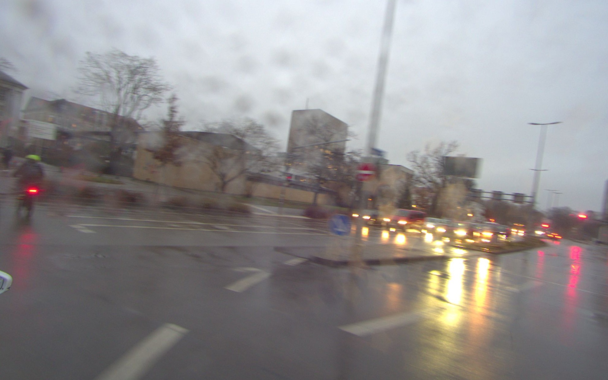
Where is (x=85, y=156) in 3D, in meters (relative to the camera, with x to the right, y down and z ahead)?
(-30.06, -5.51, 42.74)

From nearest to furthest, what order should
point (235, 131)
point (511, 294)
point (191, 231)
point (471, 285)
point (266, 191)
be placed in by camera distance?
1. point (511, 294)
2. point (471, 285)
3. point (191, 231)
4. point (235, 131)
5. point (266, 191)

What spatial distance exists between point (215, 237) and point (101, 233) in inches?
121

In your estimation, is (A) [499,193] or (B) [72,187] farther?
(A) [499,193]

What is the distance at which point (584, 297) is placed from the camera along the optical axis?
8.37 meters

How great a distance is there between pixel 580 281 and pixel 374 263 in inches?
327

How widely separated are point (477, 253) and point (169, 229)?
14.3 meters

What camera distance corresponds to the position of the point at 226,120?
2951cm

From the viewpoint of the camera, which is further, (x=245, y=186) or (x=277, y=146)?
(x=245, y=186)

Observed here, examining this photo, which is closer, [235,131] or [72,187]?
[72,187]

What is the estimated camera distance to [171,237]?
874cm

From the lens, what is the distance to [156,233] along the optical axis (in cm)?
912

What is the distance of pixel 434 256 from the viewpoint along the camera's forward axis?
11688 millimetres

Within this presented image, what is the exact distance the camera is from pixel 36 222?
8.62m

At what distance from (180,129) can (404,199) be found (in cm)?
5496

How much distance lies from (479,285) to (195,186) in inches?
1397

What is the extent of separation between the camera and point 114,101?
45271 millimetres

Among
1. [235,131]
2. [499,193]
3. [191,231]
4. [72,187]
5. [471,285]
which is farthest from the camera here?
[499,193]

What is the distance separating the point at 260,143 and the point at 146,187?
11.7 metres

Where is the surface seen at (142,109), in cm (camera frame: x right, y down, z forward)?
(-2411, -1272, 4627)

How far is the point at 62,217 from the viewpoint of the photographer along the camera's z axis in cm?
923

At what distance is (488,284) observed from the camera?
8.10 metres

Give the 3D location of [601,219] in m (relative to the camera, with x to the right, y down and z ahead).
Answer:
(73.00, 5.05, 76.96)
